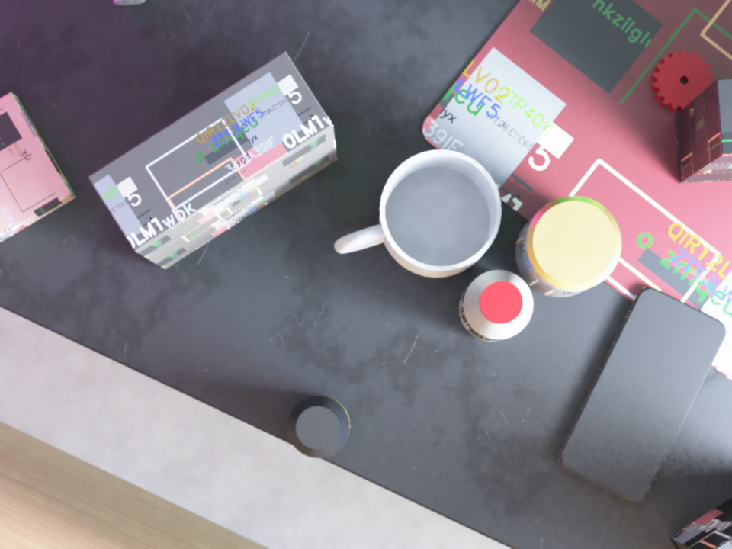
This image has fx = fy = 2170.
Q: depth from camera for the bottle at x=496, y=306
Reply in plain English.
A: The depth is 5.0 ft.
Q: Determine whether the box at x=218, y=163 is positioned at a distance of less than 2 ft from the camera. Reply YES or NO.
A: NO.
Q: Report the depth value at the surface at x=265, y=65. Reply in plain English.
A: 4.7 ft from the camera.
